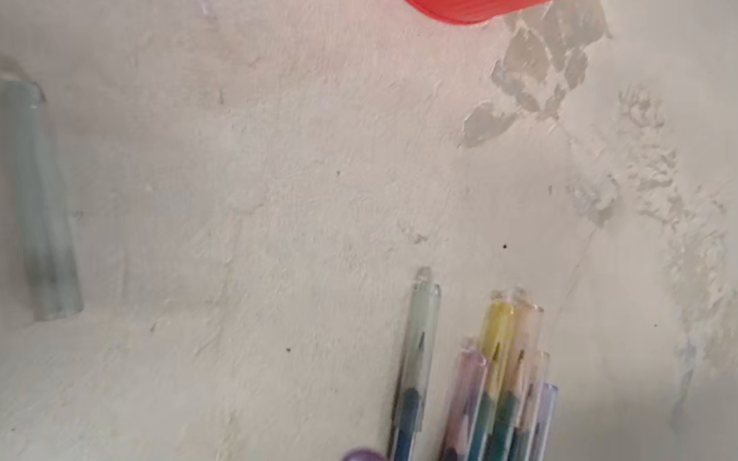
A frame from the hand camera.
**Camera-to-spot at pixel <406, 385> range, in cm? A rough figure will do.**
19 cm.

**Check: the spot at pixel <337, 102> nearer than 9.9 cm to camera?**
No.

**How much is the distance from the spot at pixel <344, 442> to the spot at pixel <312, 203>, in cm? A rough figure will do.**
7 cm.

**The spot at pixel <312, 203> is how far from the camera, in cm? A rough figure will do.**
17 cm.

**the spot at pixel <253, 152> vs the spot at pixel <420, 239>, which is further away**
The spot at pixel <420, 239>.

